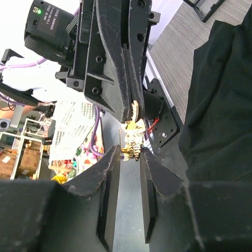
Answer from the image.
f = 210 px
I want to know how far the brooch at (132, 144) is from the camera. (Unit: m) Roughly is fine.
Somewhere near 0.14 metres.

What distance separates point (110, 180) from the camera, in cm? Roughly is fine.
That's 9 centimetres.

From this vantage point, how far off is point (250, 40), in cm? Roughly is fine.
Its depth is about 33 centimetres.

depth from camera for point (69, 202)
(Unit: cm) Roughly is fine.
4 centimetres from the camera.

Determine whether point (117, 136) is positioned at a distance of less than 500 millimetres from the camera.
No

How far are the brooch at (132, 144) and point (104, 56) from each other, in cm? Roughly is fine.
approx 10 centimetres

